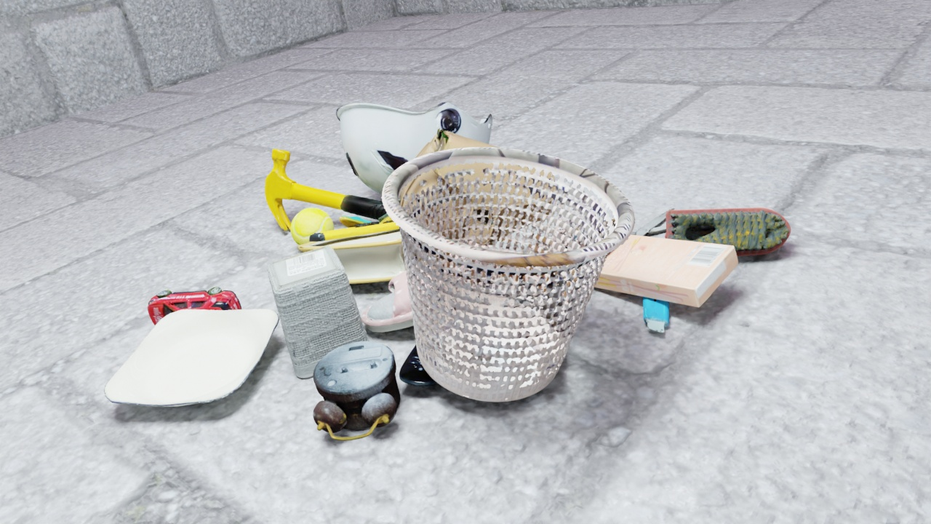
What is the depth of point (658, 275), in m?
0.76
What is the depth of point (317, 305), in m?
0.71
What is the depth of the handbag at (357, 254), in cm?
95.2
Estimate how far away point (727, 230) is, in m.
0.80
